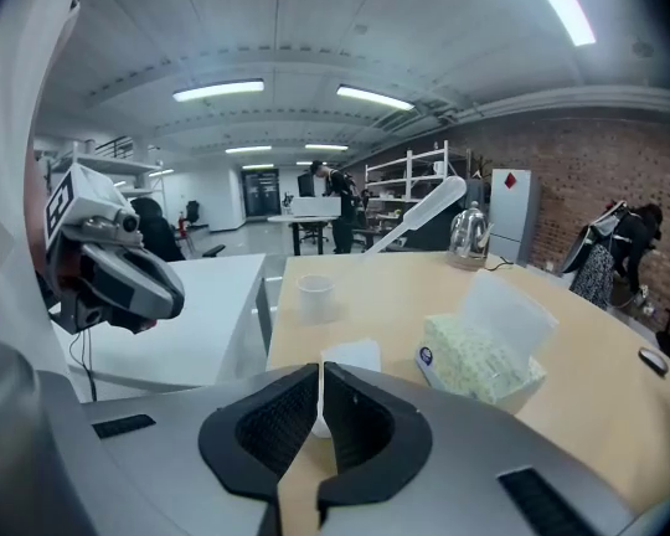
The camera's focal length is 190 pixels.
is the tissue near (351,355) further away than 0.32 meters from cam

No.

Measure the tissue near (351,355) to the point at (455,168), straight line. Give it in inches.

154.2 inches.

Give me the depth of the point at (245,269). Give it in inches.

22.7 inches.

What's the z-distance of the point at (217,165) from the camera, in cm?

489.3 centimeters.

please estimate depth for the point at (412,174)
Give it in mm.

3638 millimeters.

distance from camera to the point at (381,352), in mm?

267 millimeters.

